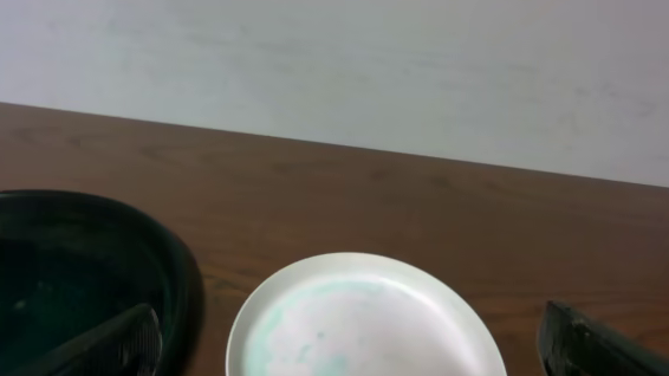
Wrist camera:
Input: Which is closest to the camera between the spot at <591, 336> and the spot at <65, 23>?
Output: the spot at <591, 336>
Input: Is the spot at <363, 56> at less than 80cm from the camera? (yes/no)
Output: yes
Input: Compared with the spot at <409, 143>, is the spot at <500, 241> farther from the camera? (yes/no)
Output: no
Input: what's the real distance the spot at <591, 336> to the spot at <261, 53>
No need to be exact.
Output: 57cm
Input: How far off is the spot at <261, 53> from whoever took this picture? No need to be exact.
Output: 57cm
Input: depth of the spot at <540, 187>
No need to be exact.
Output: 55cm
